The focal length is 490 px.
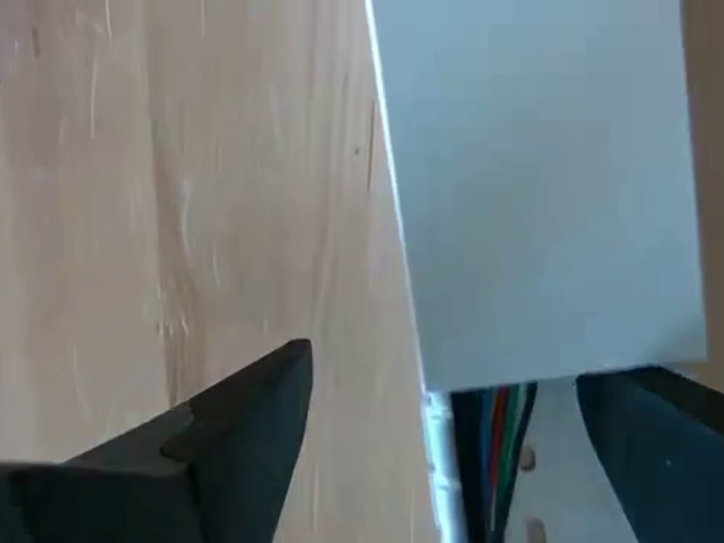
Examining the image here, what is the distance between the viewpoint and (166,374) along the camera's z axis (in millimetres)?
147

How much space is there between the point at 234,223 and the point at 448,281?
0.08 m

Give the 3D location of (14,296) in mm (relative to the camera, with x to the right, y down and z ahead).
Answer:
(-102, 7, 150)

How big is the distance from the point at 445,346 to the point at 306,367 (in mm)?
31

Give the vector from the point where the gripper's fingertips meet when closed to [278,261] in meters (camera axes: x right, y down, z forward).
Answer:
(-0.041, -0.023, 0.032)

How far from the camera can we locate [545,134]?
8.1 cm

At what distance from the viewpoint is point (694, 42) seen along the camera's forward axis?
0.12 m

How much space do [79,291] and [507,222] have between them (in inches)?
4.98

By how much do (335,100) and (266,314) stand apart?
6.3 centimetres

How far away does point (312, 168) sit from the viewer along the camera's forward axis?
0.14 metres

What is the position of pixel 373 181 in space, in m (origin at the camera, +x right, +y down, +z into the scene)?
(0.003, -0.025, 0.135)

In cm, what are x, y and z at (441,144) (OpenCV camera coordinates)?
(1.4, -2.2, 8.4)

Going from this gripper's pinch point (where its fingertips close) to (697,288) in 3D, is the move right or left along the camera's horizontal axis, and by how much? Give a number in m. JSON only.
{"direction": "right", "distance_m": 0.041}

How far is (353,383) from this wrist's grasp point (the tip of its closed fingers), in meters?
0.04

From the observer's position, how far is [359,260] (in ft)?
0.45

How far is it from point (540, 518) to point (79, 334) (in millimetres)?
147

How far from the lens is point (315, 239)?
138 mm

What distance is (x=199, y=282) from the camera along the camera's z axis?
144 millimetres

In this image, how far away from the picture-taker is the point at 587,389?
0.316ft

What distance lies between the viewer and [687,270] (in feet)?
0.27

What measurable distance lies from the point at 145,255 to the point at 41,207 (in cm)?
3.3

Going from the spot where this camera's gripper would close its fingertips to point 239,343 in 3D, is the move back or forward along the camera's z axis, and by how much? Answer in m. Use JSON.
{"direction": "forward", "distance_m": 0.036}

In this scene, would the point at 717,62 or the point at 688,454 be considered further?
the point at 717,62

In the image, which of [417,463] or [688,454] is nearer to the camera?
[688,454]

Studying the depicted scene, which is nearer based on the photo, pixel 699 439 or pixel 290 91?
pixel 699 439
